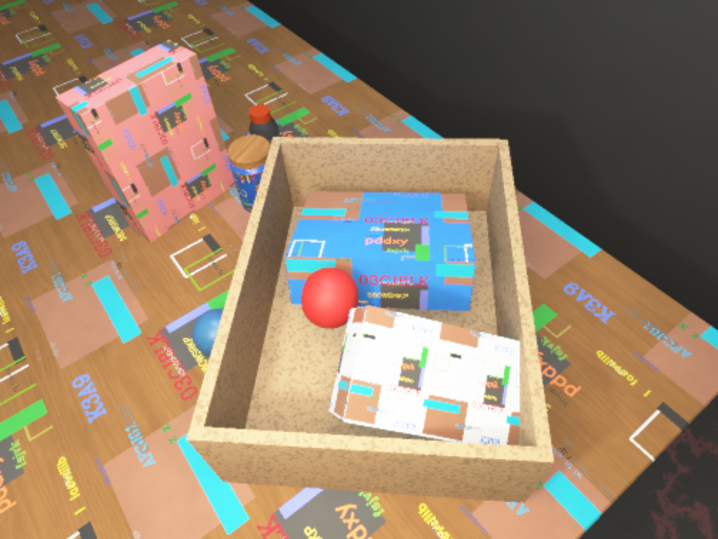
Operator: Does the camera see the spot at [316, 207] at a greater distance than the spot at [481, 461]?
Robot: yes
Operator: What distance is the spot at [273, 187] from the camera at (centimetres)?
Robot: 65.2 centimetres
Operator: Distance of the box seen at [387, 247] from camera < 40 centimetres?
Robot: no
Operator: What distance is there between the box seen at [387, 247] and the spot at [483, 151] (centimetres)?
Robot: 19.4 centimetres
